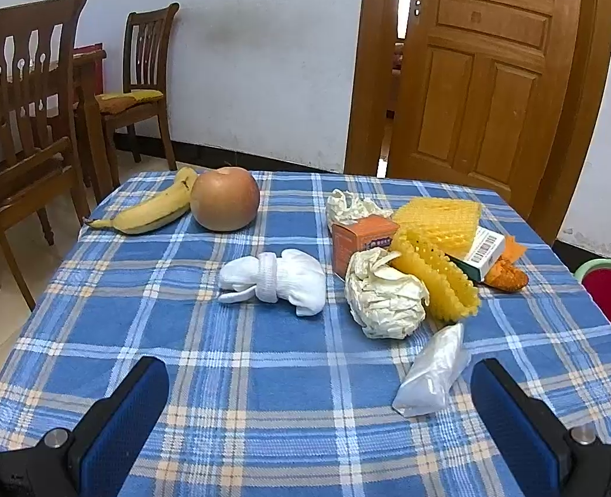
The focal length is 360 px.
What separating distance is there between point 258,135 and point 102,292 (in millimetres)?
1530

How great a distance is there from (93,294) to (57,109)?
0.928 meters

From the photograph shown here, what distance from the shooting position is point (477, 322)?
276 millimetres

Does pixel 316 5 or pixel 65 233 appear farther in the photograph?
pixel 65 233

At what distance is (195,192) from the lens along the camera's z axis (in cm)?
34.1

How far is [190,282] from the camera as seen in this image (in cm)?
30.0

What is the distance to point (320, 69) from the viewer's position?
54.72 inches

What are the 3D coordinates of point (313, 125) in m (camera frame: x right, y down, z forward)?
(0.034, -0.548, 1.542)

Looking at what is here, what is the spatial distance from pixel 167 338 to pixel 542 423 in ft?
0.801

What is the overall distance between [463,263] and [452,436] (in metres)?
0.164

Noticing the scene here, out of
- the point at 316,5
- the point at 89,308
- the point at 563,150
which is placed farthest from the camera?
the point at 316,5

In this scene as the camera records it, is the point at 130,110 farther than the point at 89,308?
Yes

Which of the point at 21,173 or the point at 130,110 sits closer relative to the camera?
the point at 21,173

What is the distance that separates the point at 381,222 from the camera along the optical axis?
0.989 feet

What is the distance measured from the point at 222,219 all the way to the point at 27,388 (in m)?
0.238

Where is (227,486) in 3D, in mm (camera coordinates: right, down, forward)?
(-44, 130, 163)

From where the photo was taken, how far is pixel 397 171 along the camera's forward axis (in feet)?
5.987

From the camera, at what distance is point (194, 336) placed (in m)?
0.253

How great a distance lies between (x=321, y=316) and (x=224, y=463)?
137mm

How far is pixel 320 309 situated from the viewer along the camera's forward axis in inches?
10.46

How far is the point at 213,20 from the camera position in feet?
4.738

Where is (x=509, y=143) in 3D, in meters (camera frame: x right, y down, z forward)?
(0.919, -0.485, 1.396)

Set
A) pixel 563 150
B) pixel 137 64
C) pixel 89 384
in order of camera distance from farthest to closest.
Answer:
pixel 137 64 > pixel 563 150 > pixel 89 384
